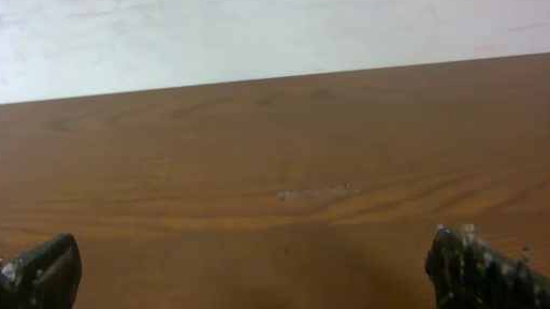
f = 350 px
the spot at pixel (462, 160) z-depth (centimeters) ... 39.9
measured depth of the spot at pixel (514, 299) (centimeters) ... 7.0
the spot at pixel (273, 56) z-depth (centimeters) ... 59.3
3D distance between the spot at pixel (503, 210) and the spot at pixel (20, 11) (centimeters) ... 69.9
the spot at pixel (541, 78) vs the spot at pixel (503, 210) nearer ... spot at pixel (503, 210)
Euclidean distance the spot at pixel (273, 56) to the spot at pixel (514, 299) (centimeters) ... 56.0
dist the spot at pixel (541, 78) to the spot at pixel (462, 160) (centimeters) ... 26.9
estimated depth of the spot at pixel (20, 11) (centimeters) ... 51.5
